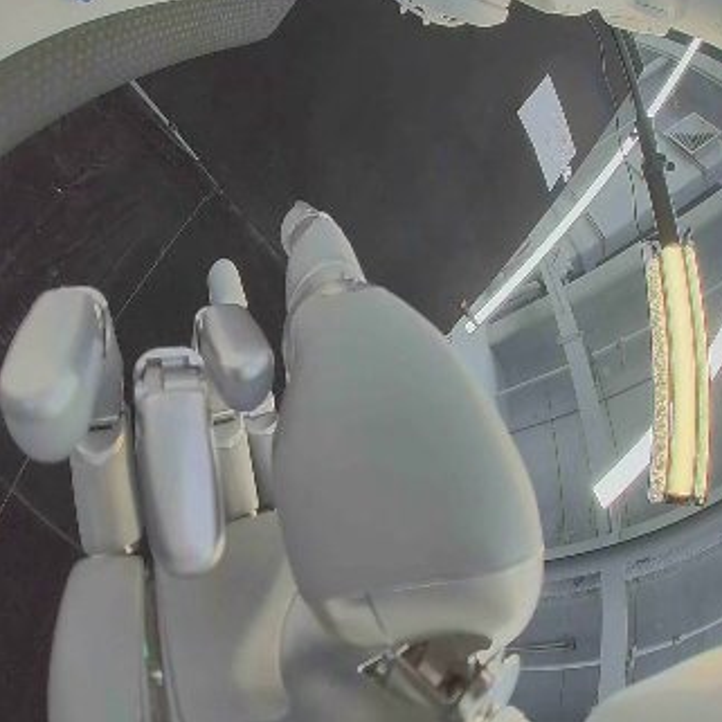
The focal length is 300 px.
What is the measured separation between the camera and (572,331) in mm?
2127

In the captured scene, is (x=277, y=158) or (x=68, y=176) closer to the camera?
(x=68, y=176)

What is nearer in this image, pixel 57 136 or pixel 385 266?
pixel 57 136

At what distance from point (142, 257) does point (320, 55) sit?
2.198 ft

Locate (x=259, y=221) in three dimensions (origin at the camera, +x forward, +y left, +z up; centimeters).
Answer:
(85.6, 30.8, 34.6)

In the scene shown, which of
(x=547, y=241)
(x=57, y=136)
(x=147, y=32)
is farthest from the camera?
(x=547, y=241)

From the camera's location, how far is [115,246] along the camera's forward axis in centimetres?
56.5

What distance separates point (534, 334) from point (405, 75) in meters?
2.482

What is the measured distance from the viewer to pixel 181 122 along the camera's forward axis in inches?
25.88

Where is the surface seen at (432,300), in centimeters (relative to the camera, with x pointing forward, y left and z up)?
(114.2, -27.8, 18.2)

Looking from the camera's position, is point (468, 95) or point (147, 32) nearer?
point (147, 32)

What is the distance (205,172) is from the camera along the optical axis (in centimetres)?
73.5

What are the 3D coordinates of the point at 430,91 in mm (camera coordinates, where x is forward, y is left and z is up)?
(783, -242, 658)

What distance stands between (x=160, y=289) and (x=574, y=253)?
331.3 cm

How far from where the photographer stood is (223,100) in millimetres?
666

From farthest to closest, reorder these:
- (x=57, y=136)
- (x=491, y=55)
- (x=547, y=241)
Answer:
1. (x=547, y=241)
2. (x=491, y=55)
3. (x=57, y=136)

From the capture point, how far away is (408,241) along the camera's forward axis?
1007 millimetres

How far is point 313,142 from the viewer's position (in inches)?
31.11

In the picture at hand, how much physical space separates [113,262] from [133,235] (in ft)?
0.268

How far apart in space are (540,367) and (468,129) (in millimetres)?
2205

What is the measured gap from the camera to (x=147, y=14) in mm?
176

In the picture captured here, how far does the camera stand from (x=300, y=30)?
62.0 centimetres

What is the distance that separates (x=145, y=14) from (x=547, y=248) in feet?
8.257
